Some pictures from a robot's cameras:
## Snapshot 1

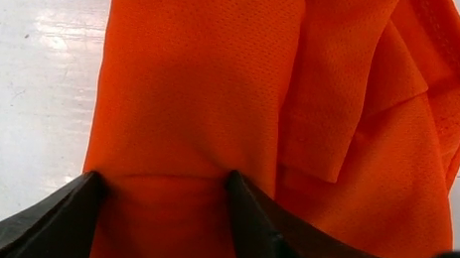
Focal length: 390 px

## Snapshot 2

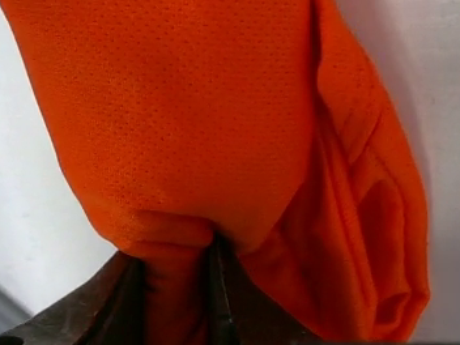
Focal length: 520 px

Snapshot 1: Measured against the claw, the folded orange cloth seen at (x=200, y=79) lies right.
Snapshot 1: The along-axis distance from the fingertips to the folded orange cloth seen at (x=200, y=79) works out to 1.4 cm.
